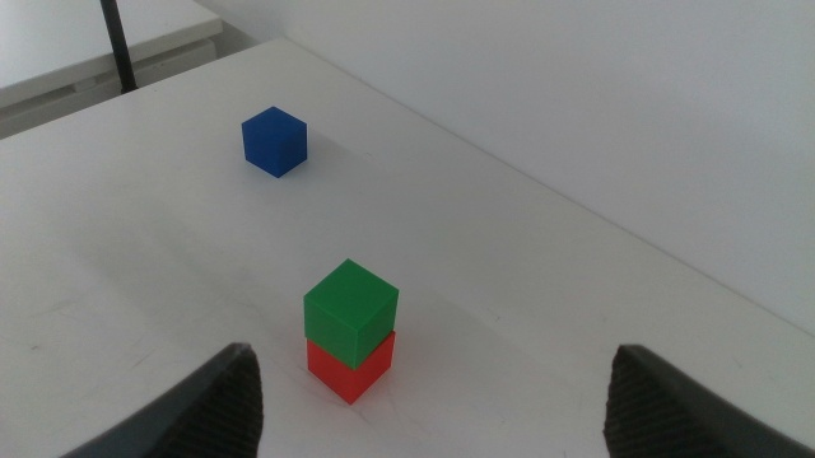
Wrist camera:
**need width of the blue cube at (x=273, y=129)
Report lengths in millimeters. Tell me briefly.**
Edge to edge, the blue cube at (x=273, y=129) spans 78mm.

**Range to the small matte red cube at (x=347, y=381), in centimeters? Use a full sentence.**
The camera is separated from the small matte red cube at (x=347, y=381) by 45.8cm.

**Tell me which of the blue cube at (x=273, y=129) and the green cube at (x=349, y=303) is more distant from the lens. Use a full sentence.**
Between the blue cube at (x=273, y=129) and the green cube at (x=349, y=303), the one lying at greater depth is the blue cube.

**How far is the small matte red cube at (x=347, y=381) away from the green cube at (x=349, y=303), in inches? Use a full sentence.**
Measured point to point, the small matte red cube at (x=347, y=381) and the green cube at (x=349, y=303) are 3.1in apart.

